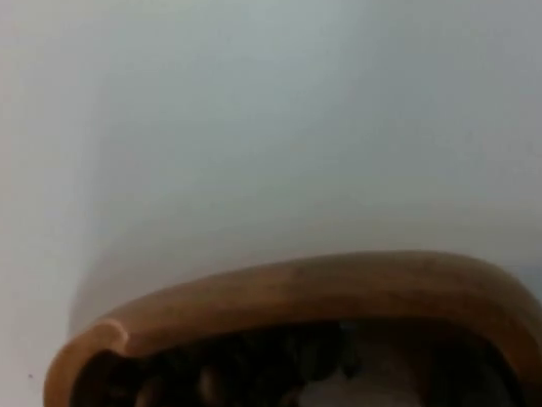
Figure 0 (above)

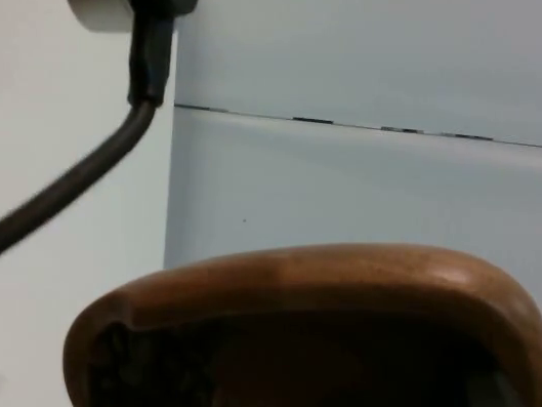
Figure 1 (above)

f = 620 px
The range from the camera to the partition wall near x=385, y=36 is 575 mm.
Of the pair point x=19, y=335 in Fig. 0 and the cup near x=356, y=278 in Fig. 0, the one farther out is point x=19, y=335 in Fig. 0.
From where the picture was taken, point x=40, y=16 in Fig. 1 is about 471 mm away.
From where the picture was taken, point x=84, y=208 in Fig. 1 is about 545 mm away.
